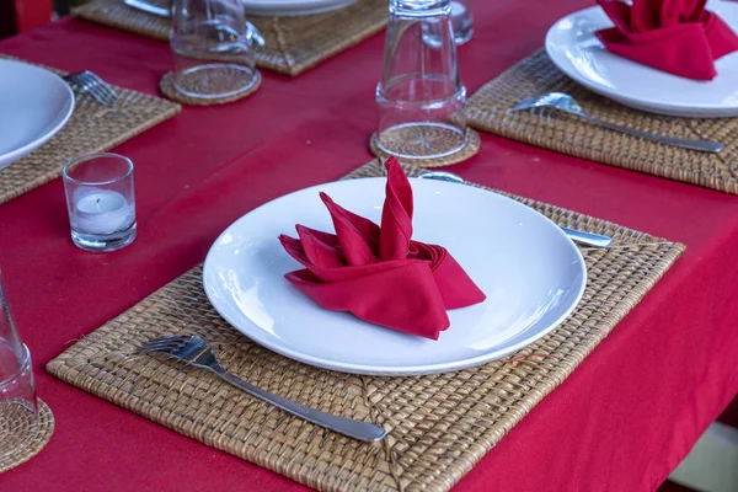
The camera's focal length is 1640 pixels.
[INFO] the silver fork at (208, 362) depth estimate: 1.04 meters.
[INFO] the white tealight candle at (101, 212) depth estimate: 1.20 meters.
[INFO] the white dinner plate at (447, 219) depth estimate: 1.17 meters.
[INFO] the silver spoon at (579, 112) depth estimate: 1.38 meters.
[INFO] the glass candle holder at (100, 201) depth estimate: 1.20 meters.
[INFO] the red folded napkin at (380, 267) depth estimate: 1.05 meters.
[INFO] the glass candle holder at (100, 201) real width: 0.05 meters.
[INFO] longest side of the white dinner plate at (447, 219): 0.25 meters.
